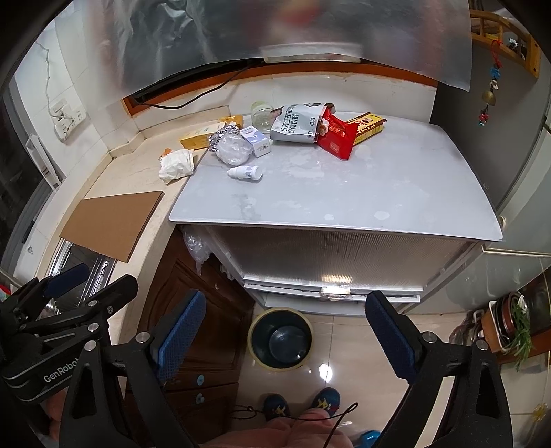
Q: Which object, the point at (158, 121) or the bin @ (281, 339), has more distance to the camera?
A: the bin @ (281, 339)
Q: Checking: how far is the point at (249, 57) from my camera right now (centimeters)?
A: ~37.3 centimeters
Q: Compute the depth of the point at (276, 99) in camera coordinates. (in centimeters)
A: ~50.9 centimeters
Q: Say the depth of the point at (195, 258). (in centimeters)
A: ~45.9 centimeters
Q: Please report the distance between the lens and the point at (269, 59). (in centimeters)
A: ~39.2 centimeters
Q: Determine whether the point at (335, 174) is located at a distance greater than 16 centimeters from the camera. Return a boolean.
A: true
